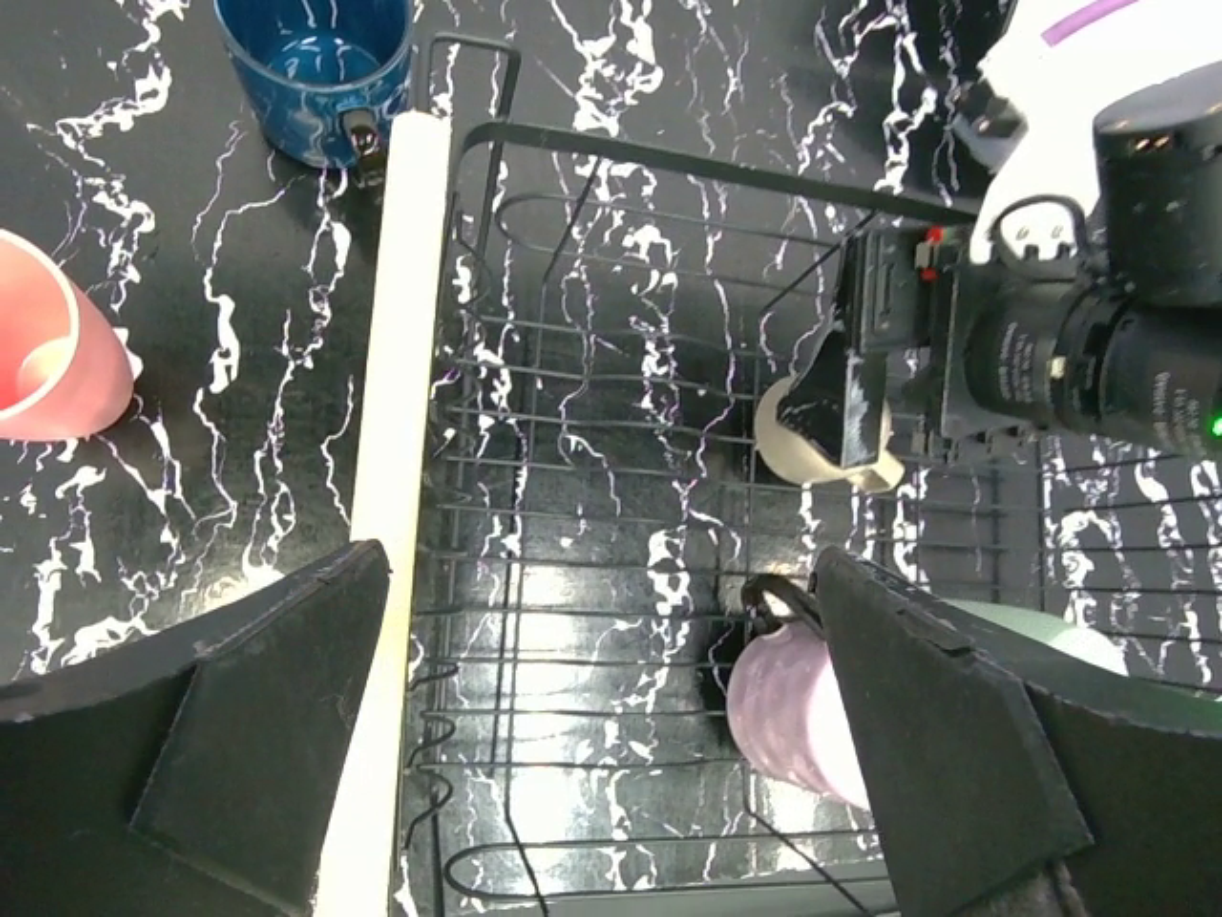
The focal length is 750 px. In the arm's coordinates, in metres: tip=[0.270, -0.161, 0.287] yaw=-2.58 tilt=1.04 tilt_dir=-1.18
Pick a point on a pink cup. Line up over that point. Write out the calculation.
Pink cup: pixel (65, 371)
Going straight down, the gripper lands at: (470, 570)
Error right in the picture ~ -0.167 m
Error up in the picture ~ 0.073 m
Picture right, in the arm's axes = (cos(yaw), sin(yaw)) = (cos(-2.58), sin(-2.58)) = (-0.846, -0.533)
Picture up, in the arm's axes = (-sin(yaw), cos(yaw)) = (0.533, -0.846)
Move = error right * picture right + error up * picture up = -0.167 * (-0.846, -0.533) + 0.073 * (0.533, -0.846) = (0.180, 0.027) m
Goal = tip + move = (0.270, -0.161) + (0.180, 0.027) = (0.450, -0.134) m
Distance to move = sqrt(0.180**2 + 0.027**2) = 0.182 m
Lined up already (within 0.02 m)? 0.182 >= 0.02, so no
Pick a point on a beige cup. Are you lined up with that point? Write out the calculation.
Beige cup: pixel (795, 459)
Going straight down, the gripper lands at: (470, 570)
Error right in the picture ~ 0.169 m
Error up in the picture ~ 0.062 m
Picture right, in the arm's axes = (cos(yaw), sin(yaw)) = (cos(-2.58), sin(-2.58)) = (-0.846, -0.533)
Picture up, in the arm's axes = (-sin(yaw), cos(yaw)) = (0.533, -0.846)
Move = error right * picture right + error up * picture up = 0.169 * (-0.846, -0.533) + 0.062 * (0.533, -0.846) = (-0.110, -0.143) m
Goal = tip + move = (0.270, -0.161) + (-0.110, -0.143) = (0.160, -0.304) m
Distance to move = sqrt((-0.110)**2 + (-0.143)**2) = 0.180 m
Lined up (within 0.02 m)? 0.180 >= 0.02, so no
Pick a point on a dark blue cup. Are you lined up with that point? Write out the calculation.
Dark blue cup: pixel (319, 65)
Going straight down, the gripper lands at: (470, 570)
Error right in the picture ~ -0.098 m
Error up in the picture ~ 0.282 m
Picture right, in the arm's axes = (cos(yaw), sin(yaw)) = (cos(-2.58), sin(-2.58)) = (-0.846, -0.533)
Picture up, in the arm's axes = (-sin(yaw), cos(yaw)) = (0.533, -0.846)
Move = error right * picture right + error up * picture up = -0.098 * (-0.846, -0.533) + 0.282 * (0.533, -0.846) = (0.233, -0.186) m
Goal = tip + move = (0.270, -0.161) + (0.233, -0.186) = (0.503, -0.347) m
Distance to move = sqrt(0.233**2 + (-0.186)**2) = 0.298 m
Lined up (within 0.02 m)? 0.298 >= 0.02, so no
